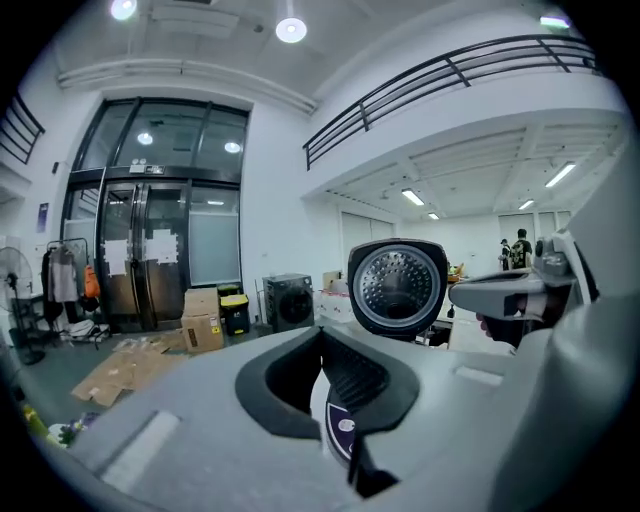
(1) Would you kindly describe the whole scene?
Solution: The camera looks past a grey gripper with dark jaws into a large white room with a balcony railing above. On the left are tall glass doors, a clothes rack, a fan and cardboard on the floor, with a dark front-loading machine near the wall. People are standing in the background on the right.
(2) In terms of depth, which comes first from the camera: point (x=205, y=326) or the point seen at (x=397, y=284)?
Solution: point seen at (x=397, y=284)
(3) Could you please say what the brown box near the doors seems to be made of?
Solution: Cardboard
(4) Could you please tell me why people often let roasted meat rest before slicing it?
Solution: Resting helps the meat keep more of its juices when it is cut.
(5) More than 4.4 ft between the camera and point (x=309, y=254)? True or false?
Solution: True
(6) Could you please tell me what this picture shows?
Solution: It is a wide-angle view from a gripper's camera in a bright, high-ceilinged room, with a dark-rimmed, silver dimpled round object just beyond the gripper.
